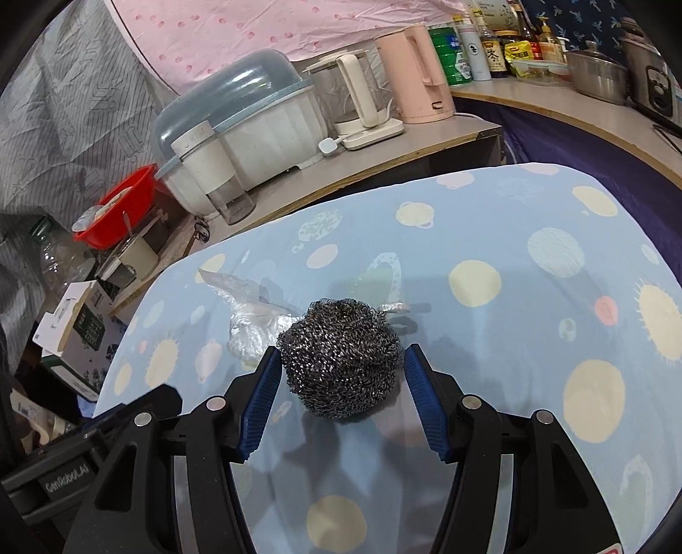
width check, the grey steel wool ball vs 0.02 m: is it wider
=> yes
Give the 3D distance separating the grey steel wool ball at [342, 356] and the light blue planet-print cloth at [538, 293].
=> 0.125 m
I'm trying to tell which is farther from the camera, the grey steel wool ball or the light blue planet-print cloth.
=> the light blue planet-print cloth
